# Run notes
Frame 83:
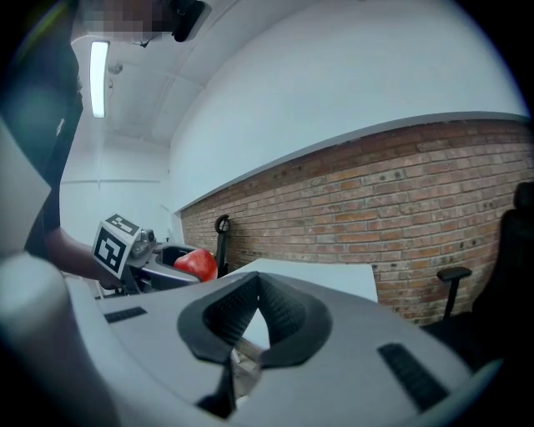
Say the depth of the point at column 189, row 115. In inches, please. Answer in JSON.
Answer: {"answer_in": 58}
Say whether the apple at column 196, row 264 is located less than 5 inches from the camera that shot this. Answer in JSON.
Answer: {"answer": false}
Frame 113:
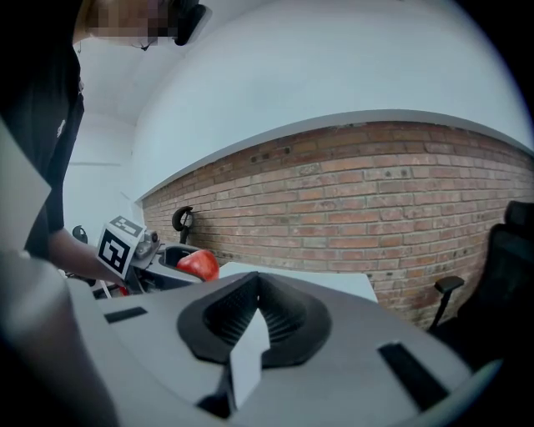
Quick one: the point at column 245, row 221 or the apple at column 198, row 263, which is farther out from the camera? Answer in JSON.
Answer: {"answer": "point at column 245, row 221"}
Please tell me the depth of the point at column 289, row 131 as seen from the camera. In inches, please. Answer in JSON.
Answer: {"answer_in": 19}
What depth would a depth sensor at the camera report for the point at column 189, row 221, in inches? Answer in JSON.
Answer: {"answer_in": 33}
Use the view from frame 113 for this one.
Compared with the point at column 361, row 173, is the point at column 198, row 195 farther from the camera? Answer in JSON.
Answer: {"answer": true}
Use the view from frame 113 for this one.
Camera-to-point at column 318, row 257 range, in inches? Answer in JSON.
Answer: {"answer_in": 22}
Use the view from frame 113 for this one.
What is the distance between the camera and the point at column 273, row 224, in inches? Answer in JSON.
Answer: {"answer_in": 25}
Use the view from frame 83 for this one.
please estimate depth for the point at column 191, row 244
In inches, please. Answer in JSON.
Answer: {"answer_in": 75}
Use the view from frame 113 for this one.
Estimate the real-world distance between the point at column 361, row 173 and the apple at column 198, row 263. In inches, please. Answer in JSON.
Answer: {"answer_in": 25}
